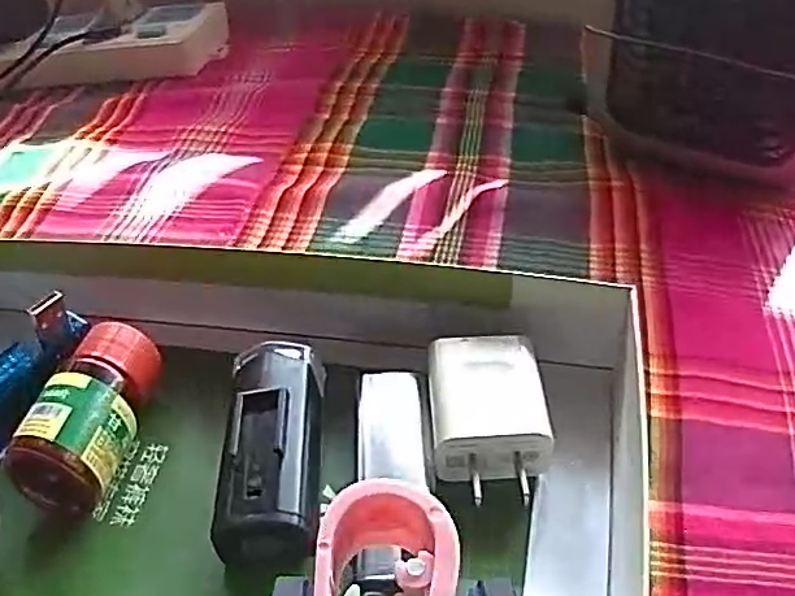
From where the picture was taken, the white charger is about 216 millimeters away.
To grasp the white charger, the gripper must open about 33 millimeters.
